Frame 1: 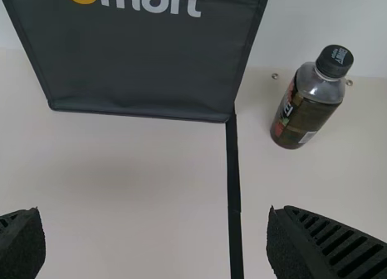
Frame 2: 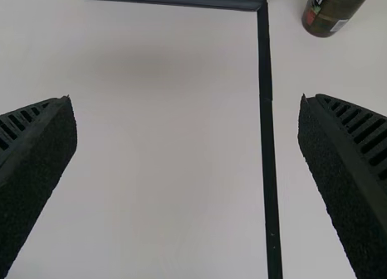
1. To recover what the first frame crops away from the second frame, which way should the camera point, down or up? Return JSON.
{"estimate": "down"}
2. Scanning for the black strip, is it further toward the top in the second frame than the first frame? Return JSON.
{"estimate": "yes"}
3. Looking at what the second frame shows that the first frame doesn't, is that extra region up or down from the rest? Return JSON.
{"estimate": "down"}
